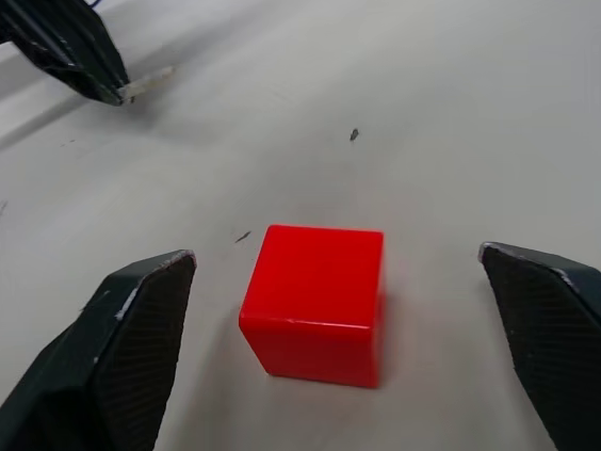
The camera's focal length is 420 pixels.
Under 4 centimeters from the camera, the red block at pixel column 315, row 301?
No
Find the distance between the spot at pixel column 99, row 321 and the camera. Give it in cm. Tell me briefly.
Maybe 6.4 centimeters.
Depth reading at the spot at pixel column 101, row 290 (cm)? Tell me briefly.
Its depth is about 7.2 centimeters.
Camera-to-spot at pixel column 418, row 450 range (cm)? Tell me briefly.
I'd estimate 9.2 centimeters.
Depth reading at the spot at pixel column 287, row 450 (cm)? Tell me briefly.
Maybe 9.8 centimeters.
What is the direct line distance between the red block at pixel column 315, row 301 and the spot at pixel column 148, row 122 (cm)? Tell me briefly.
About 15.4 centimeters.
